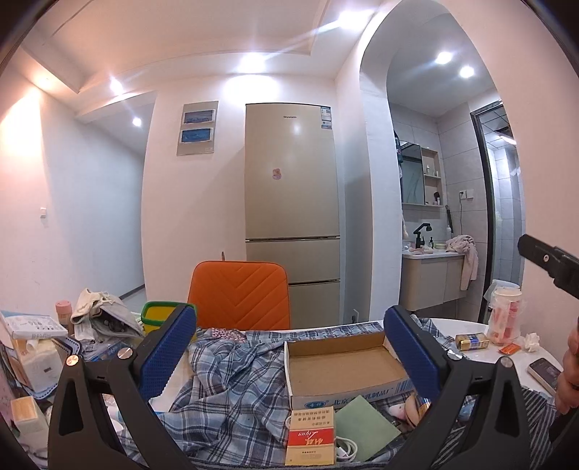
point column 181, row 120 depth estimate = 1.53 m
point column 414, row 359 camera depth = 0.07 m
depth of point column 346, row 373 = 0.37 m
